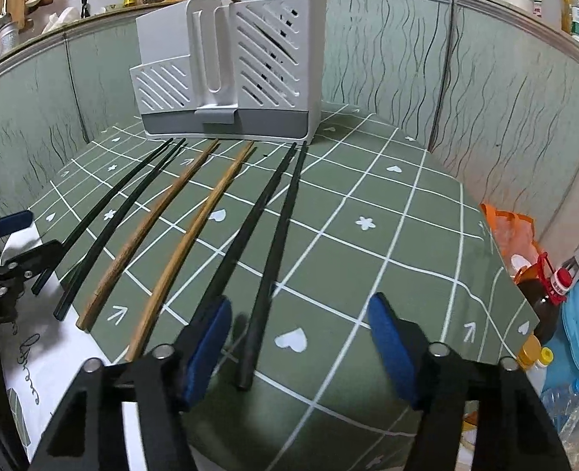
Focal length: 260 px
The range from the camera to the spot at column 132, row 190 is 22.2 cm.
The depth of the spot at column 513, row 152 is 43.9 cm.
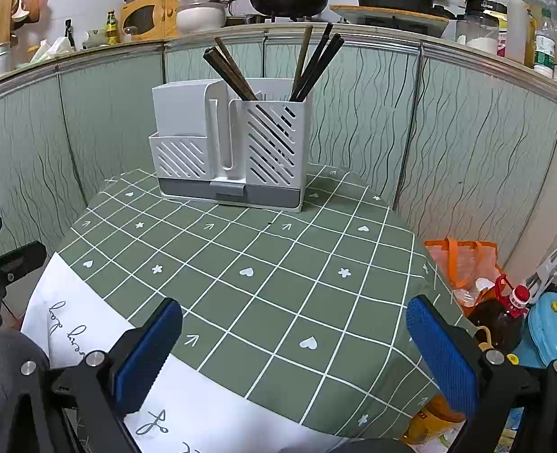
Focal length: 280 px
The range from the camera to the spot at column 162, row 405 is 17.5 cm.
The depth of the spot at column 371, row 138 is 71.3 cm.
